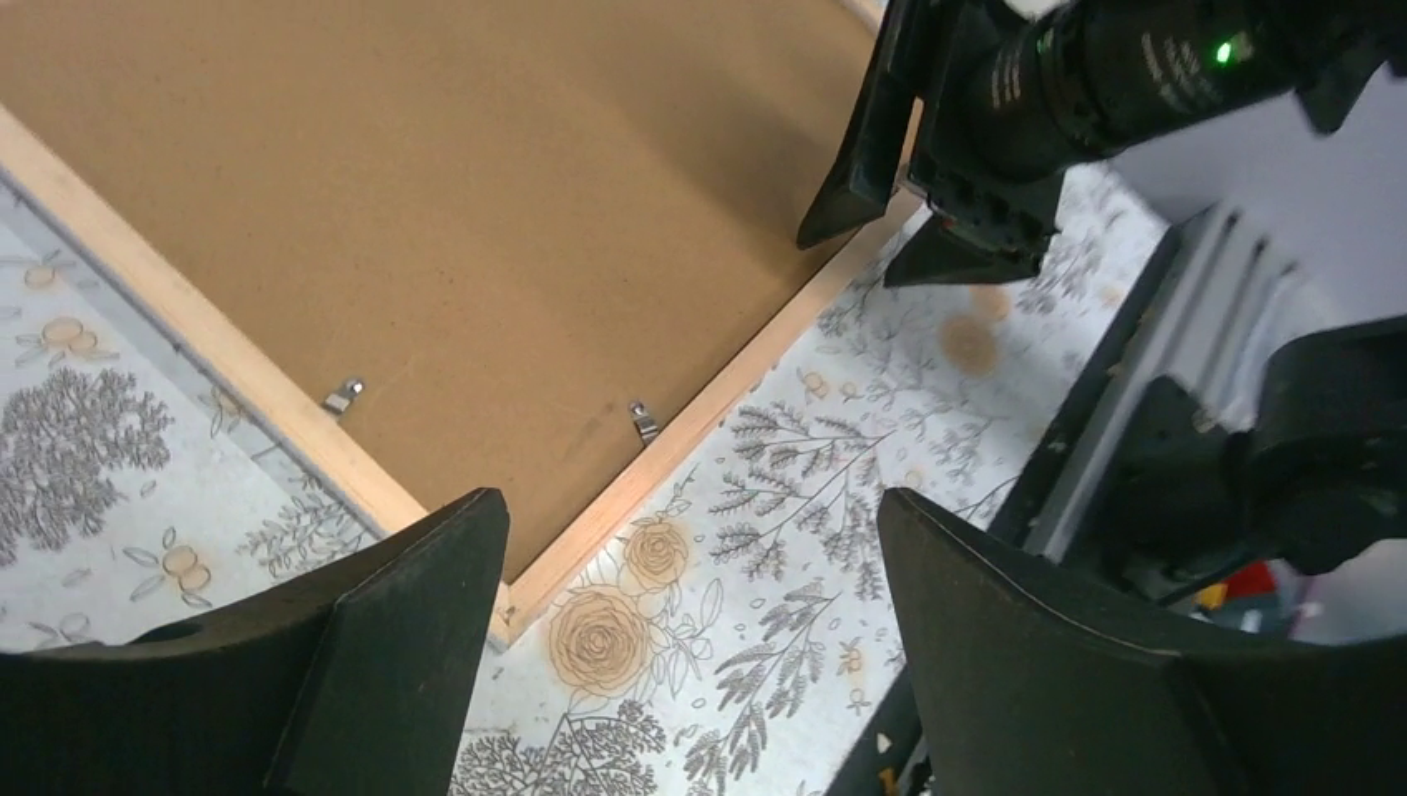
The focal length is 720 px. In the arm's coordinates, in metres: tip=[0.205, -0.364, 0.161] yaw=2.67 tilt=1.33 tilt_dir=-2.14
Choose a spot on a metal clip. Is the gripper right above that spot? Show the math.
Metal clip: pixel (647, 427)
Where the gripper would land: (565, 609)
Offset right in the image ≈ 0.028 m
Offset up in the image ≈ 0.078 m
Image right, in the arm's axes = (cos(yaw), sin(yaw)) = (cos(2.67), sin(2.67)) = (-0.891, 0.454)
Image up, in the arm's axes = (-sin(yaw), cos(yaw)) = (-0.454, -0.891)
Move = offset right · image right + offset up · image up = 0.028 · (-0.891, 0.454) + 0.078 · (-0.454, -0.891) = (-0.060, -0.057) m
Target = tip + move = (0.205, -0.364) + (-0.060, -0.057) = (0.145, -0.421) m
Distance to move = √((-0.060)² + (-0.057)²) = 0.083 m
Lined up (within 0.02 m)? 0.083 ≥ 0.02, so no
